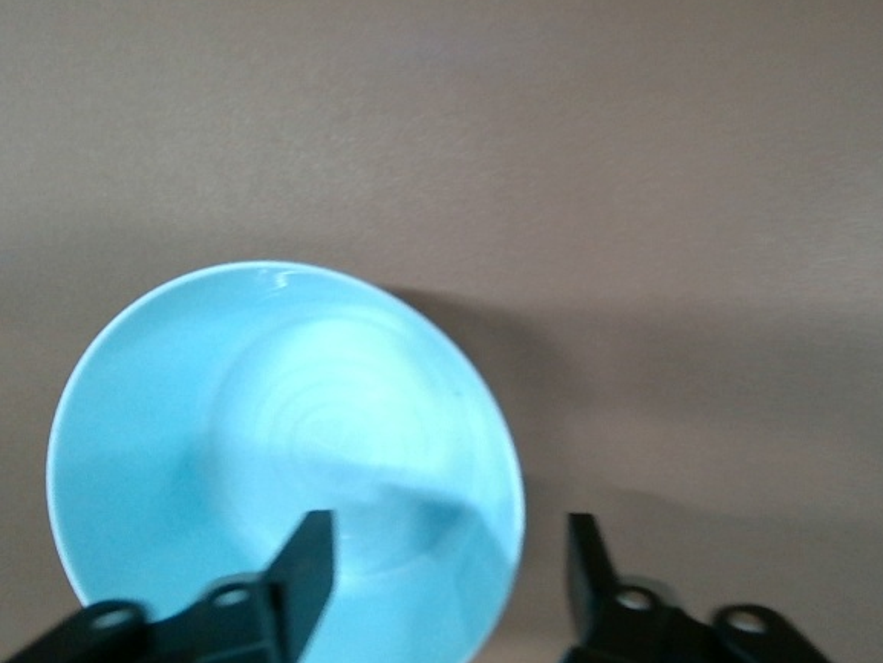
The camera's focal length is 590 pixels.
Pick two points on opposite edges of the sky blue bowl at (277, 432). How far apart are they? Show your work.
Physical span ~ 11.7 cm
Opposite edges: (70, 379), (518, 564)
Span in the image = sqrt((518 - 70)**2 + (564 - 379)**2) = 485 px
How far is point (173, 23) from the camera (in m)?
0.178
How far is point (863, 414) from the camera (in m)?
0.173
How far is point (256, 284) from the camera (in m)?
0.149
